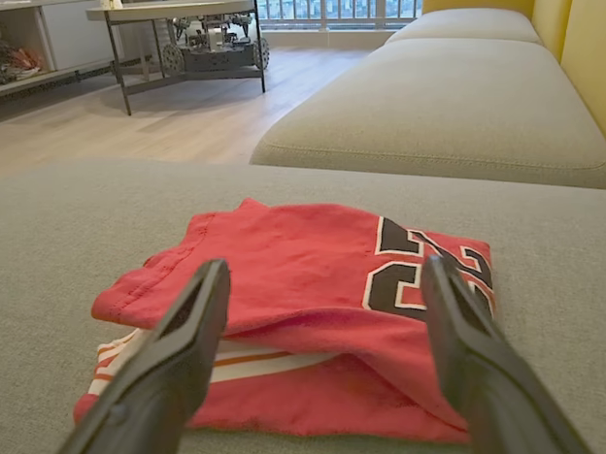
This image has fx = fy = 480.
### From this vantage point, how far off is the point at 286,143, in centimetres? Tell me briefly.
The distance between the lens and the point at 286,143 is 76.2 cm.

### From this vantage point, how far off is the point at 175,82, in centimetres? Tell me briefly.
The distance between the lens and the point at 175,82 is 284.3 cm.

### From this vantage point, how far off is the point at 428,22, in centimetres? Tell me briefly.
The distance between the lens and the point at 428,22 is 206.2 cm.

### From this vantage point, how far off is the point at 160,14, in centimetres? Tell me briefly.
The distance between the lens and the point at 160,14 is 210.9 cm.

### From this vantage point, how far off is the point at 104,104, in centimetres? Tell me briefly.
The distance between the lens and the point at 104,104 is 248.8 cm.

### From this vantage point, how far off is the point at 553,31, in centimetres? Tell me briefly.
The distance between the lens and the point at 553,31 is 156.0 cm.

